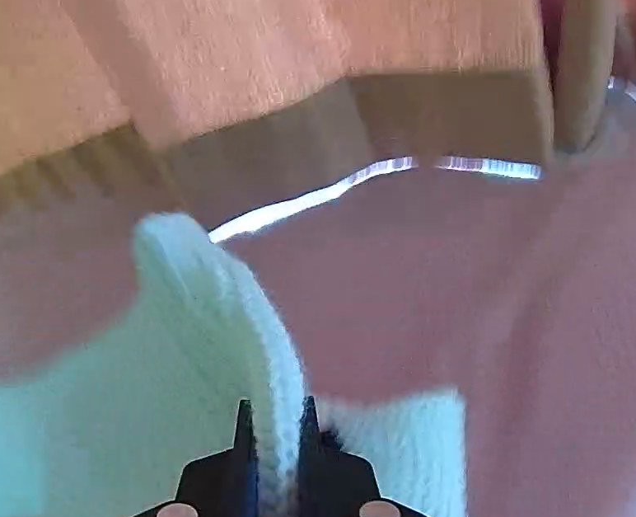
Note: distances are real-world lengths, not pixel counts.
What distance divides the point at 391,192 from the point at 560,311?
5.44 inches

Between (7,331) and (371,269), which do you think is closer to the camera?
(371,269)

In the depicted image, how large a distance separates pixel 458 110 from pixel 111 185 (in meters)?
0.289

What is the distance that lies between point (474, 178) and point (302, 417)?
0.227 metres

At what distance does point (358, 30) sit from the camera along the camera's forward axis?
0.884 ft

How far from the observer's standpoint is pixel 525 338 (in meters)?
0.200

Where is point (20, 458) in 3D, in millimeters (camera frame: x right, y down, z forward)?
(-150, 100, 214)

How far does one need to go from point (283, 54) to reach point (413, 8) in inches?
3.09

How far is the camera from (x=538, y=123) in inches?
10.79

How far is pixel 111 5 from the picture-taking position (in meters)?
0.240

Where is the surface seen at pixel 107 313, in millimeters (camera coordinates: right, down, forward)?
(-137, 35, 312)

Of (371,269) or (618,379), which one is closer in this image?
(618,379)

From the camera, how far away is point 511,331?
8.04 inches

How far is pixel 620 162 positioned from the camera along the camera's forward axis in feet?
0.867

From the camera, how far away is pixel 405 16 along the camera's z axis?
0.837 ft

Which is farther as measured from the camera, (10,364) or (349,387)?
(10,364)

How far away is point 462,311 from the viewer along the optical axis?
223 mm

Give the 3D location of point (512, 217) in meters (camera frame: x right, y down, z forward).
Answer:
(0.104, -0.023, 0.260)

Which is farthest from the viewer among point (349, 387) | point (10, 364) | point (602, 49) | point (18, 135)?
point (18, 135)

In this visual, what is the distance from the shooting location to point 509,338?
20.2 cm

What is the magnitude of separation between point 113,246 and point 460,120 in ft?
0.857

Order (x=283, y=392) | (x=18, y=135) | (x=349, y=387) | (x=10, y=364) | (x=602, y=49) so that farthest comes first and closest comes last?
(x=18, y=135) → (x=10, y=364) → (x=602, y=49) → (x=349, y=387) → (x=283, y=392)

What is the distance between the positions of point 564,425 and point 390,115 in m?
0.208
